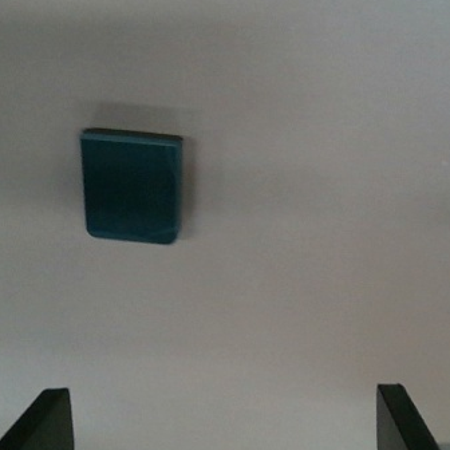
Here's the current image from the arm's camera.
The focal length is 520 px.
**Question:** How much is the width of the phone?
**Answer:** About 7.2 cm

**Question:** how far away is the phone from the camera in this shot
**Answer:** About 37.2 cm

